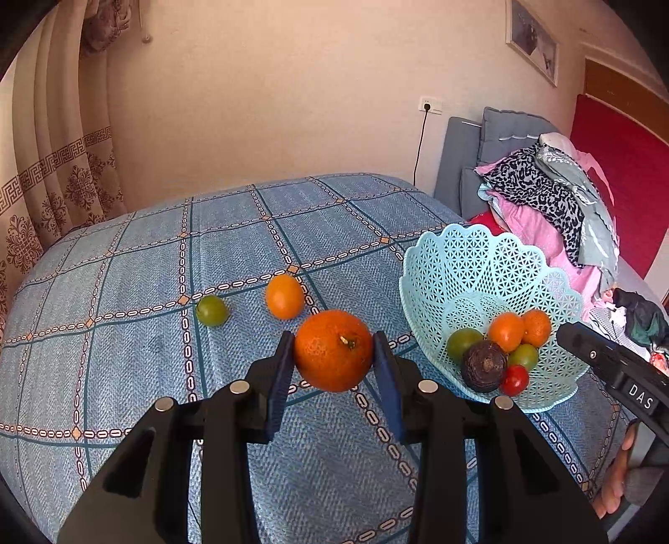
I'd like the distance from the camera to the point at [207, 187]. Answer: ~38.8 inches
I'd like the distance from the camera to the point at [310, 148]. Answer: ~42.2 inches
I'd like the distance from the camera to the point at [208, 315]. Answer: ~8.1 inches
